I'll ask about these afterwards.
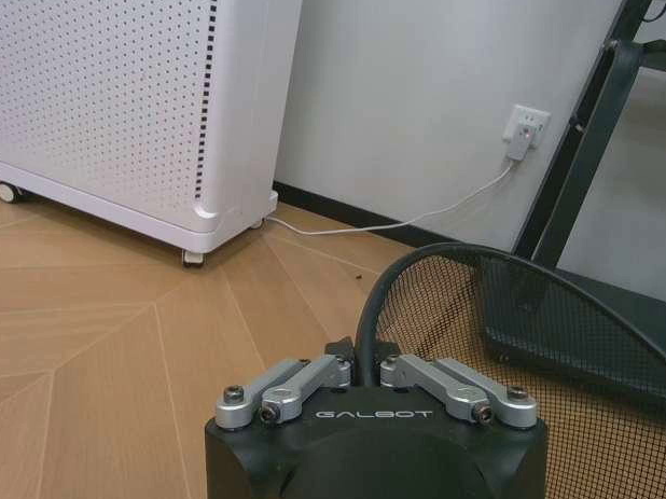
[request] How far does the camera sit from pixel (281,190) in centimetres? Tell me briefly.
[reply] The scene depth at pixel (281,190) is 129.7 cm.
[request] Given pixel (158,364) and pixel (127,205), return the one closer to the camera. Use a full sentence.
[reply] Measured from the camera, the closer of pixel (158,364) and pixel (127,205) is pixel (158,364).
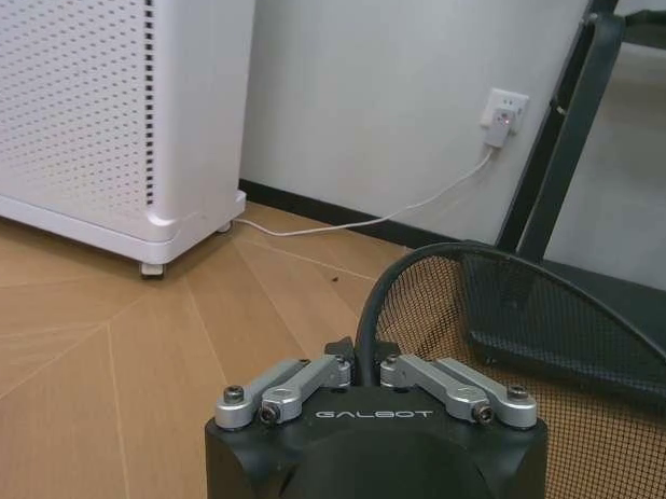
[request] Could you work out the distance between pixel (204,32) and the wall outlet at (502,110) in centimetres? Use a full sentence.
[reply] The real-world distance between pixel (204,32) and the wall outlet at (502,110) is approximately 64.8 cm.
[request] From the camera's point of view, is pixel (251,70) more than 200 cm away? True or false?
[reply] false
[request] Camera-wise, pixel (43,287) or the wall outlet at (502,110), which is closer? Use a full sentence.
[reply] Comparing how far pixel (43,287) and the wall outlet at (502,110) are from the camera, the nearer is pixel (43,287).
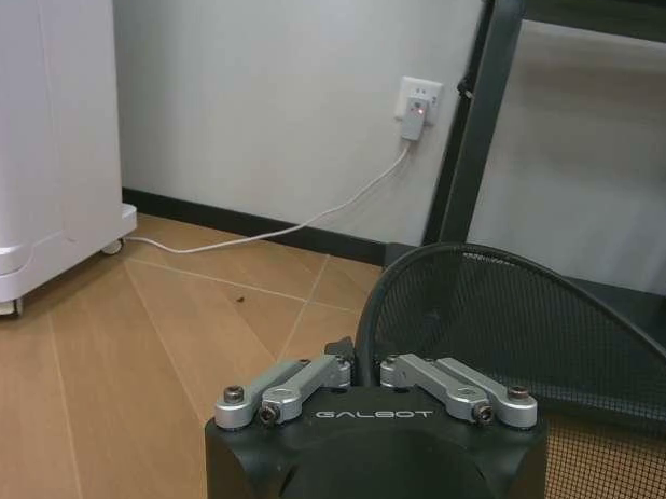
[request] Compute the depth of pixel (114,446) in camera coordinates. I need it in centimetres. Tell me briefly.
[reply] The image puts pixel (114,446) at a depth of 49.3 cm.
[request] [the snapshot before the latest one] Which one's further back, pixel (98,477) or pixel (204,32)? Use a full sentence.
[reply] Between pixel (98,477) and pixel (204,32), the one lying at greater depth is pixel (204,32).
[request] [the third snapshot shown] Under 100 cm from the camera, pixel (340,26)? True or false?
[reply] true
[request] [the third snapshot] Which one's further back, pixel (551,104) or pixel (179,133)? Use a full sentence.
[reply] Depth comparison of pixel (551,104) and pixel (179,133): the farther is pixel (179,133).
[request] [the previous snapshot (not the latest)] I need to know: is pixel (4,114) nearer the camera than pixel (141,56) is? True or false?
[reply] false
